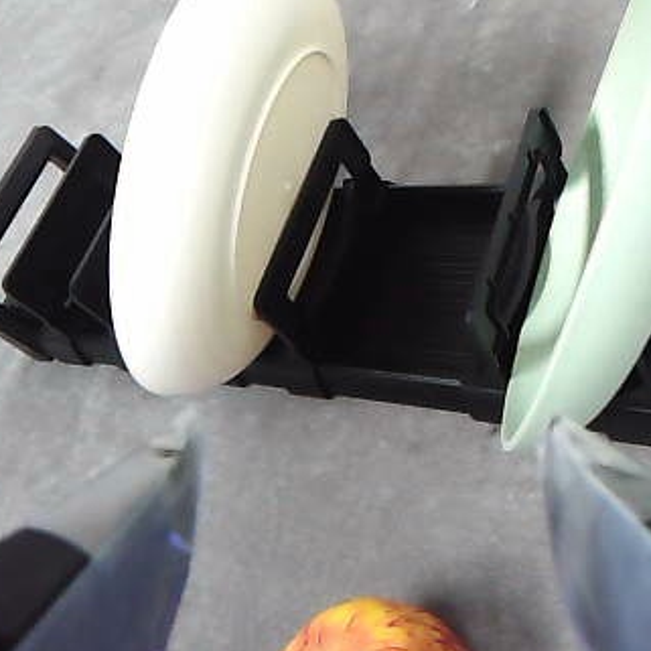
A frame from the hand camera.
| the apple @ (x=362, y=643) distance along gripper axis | 0.114 m |
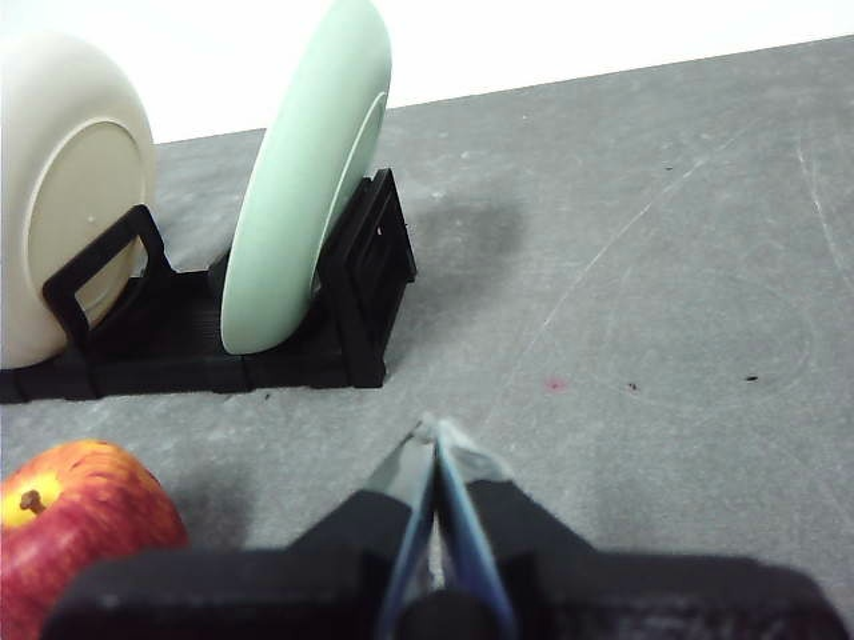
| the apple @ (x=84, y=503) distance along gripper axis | 0.055 m |
